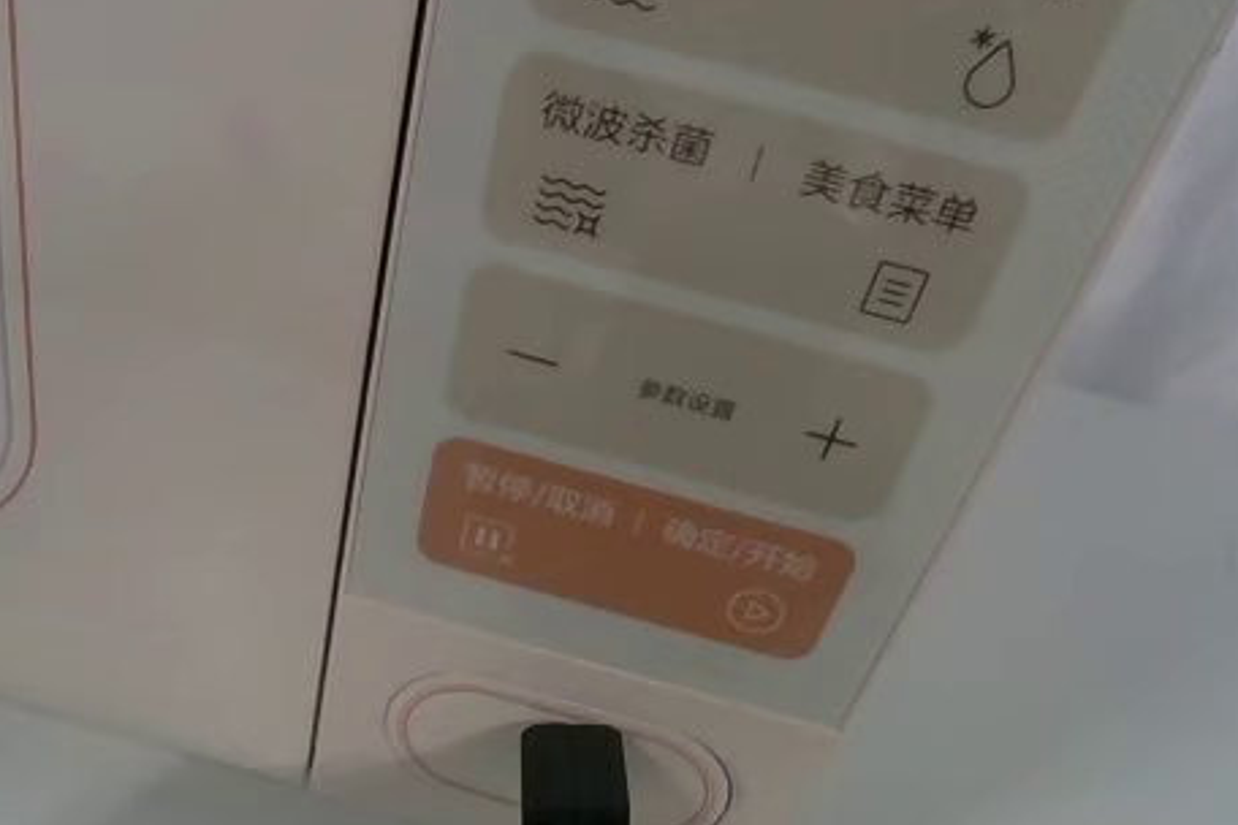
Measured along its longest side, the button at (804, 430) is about 6 centimetres.
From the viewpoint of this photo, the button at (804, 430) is 13 centimetres away.
